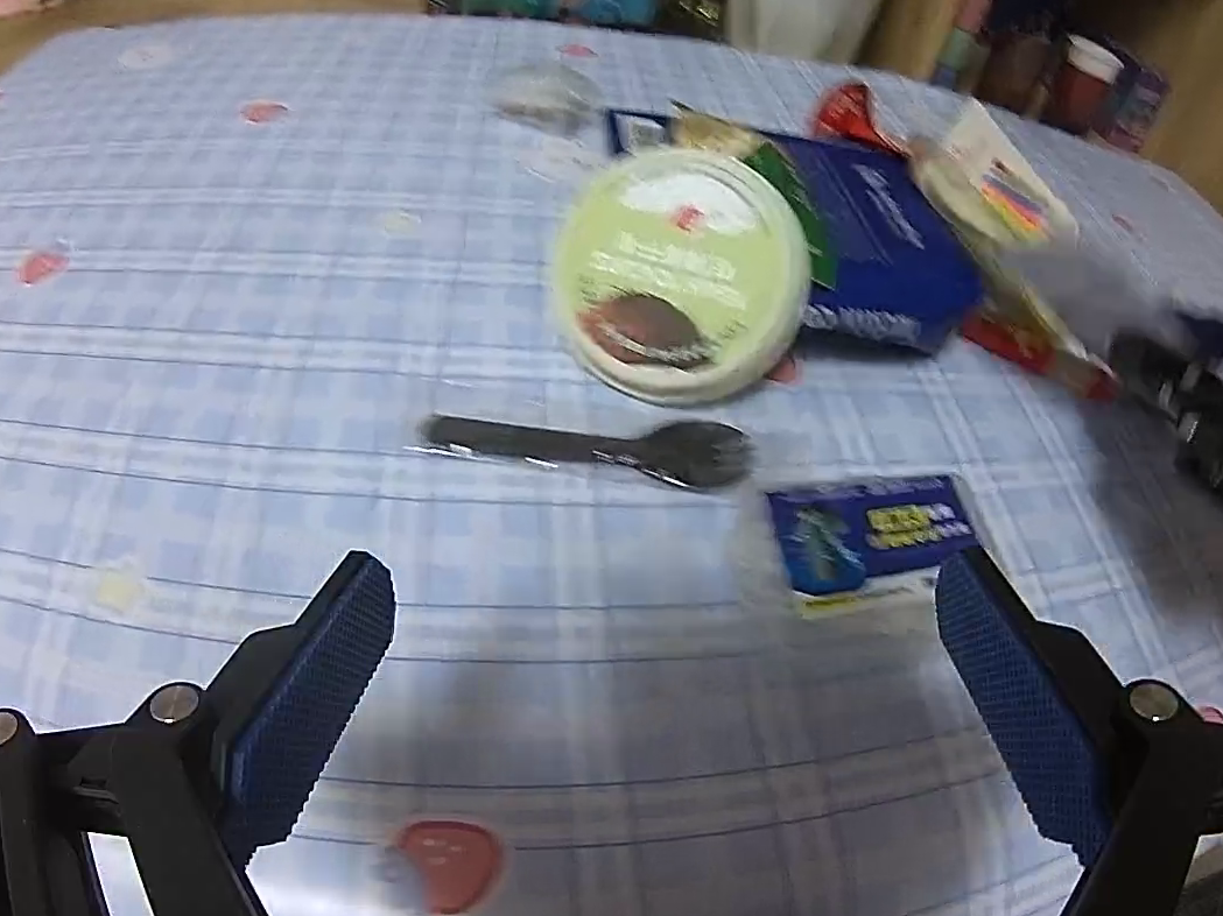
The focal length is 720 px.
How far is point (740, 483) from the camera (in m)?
0.229
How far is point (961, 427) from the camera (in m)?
0.270
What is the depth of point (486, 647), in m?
0.172
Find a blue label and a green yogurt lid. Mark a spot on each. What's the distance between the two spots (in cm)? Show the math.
Blue label: pixel (849, 537), depth: about 18.7 cm
Green yogurt lid: pixel (680, 254), depth: about 23.1 cm
Offset in the image plane: about 9.4 cm
Depth offset = 23.1 - 18.7 = 4.4 cm
Straight-line distance = sqrt(offset in the image plane^2 + depth offset^2) = sqrt(9.4^2 + 4.4^2) = 10.4 cm
